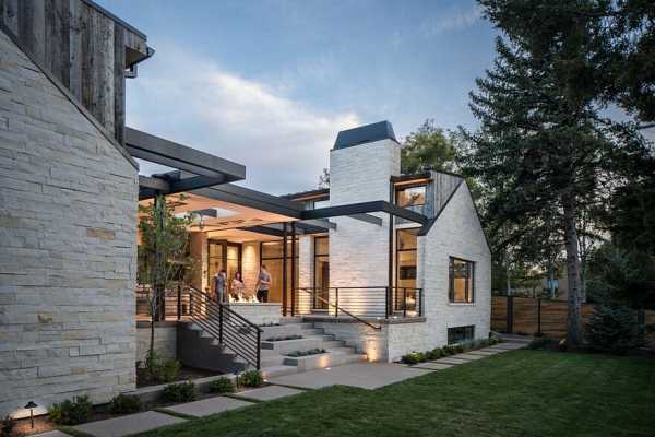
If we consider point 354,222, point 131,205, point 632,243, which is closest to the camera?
point 632,243

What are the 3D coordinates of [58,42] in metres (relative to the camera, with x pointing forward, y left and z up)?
(6.85, 3.80, 2.49)

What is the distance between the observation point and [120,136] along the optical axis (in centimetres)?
757

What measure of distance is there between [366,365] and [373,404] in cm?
436

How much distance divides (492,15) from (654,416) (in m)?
6.18

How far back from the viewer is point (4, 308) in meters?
5.83

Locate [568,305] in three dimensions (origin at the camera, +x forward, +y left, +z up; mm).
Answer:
(17016, -8450, -3047)

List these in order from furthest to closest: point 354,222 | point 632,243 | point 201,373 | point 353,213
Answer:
point 354,222
point 353,213
point 201,373
point 632,243

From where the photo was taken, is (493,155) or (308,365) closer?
(308,365)

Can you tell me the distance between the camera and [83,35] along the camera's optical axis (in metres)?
7.19

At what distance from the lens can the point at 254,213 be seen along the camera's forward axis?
1297 centimetres

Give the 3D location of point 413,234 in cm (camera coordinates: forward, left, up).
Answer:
(1578, -279, -52)

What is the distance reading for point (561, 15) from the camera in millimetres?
6516

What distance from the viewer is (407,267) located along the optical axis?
15641 mm

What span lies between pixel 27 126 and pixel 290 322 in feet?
28.3

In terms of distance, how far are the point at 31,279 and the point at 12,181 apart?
1.24 m

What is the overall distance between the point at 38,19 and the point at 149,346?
5.90 meters

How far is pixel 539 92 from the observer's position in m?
17.2

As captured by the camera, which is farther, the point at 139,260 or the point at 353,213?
the point at 353,213

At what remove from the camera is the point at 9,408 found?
18.9 ft

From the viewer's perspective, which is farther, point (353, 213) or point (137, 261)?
point (353, 213)

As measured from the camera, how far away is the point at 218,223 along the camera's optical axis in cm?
1463

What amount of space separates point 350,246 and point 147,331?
8074 millimetres
